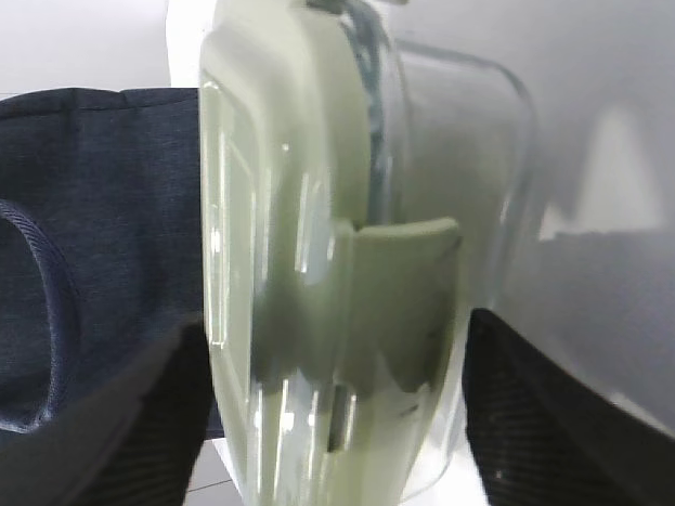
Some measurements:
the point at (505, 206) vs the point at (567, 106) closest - The point at (567, 106).
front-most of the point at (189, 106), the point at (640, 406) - The point at (640, 406).
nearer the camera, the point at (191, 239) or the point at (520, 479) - The point at (520, 479).
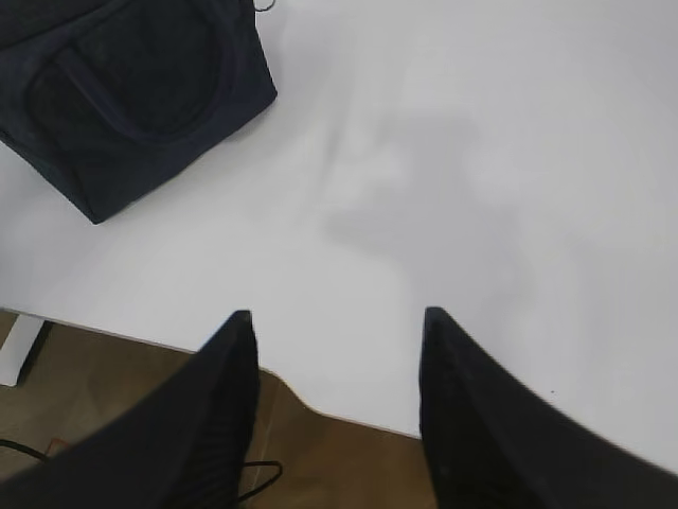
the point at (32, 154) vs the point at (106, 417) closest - The point at (32, 154).
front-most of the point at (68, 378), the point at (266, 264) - The point at (266, 264).
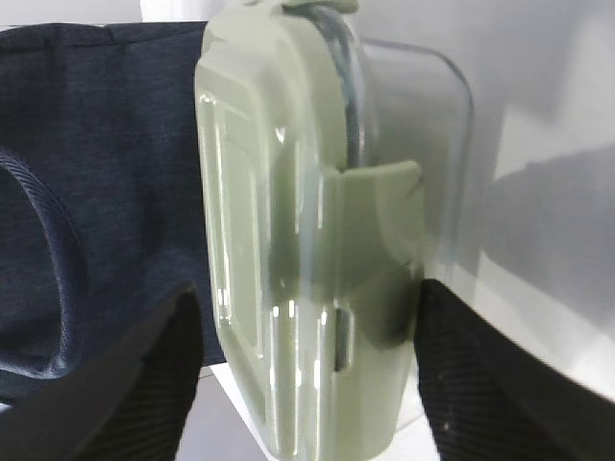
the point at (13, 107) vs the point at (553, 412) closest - The point at (553, 412).
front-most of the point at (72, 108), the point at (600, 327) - The point at (600, 327).
